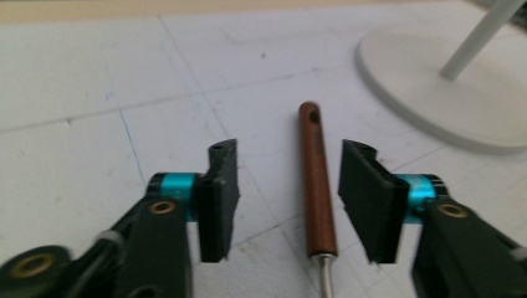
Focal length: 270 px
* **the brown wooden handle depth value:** 6 inches
